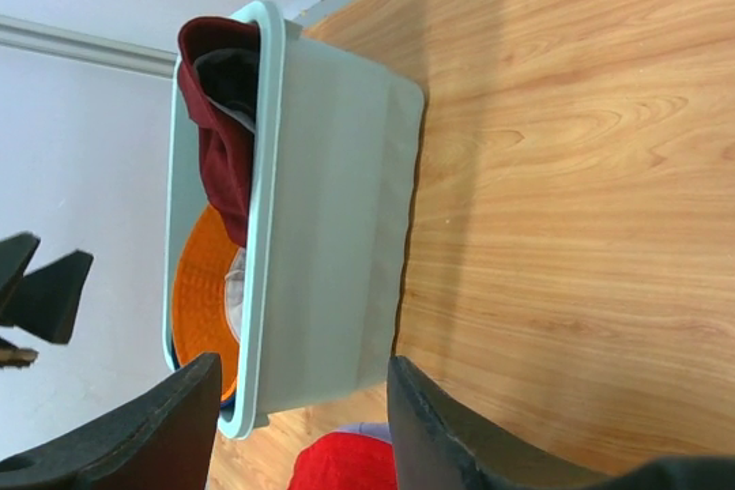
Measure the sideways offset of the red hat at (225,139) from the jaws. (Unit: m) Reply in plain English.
Centering the tool tip on the red hat at (225,139) calls for a sideways translation of 0.055m left.
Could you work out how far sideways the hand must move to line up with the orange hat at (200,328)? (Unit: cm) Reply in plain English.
The side offset from the fingertips to the orange hat at (200,328) works out to 10.7cm left.
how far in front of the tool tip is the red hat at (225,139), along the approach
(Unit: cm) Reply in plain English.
The along-axis distance from the fingertips to the red hat at (225,139) works out to 20.1cm.
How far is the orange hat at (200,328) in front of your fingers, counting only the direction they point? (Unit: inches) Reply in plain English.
The orange hat at (200,328) lies ahead of the gripper tips, along the gripper axis, by 8.3in.
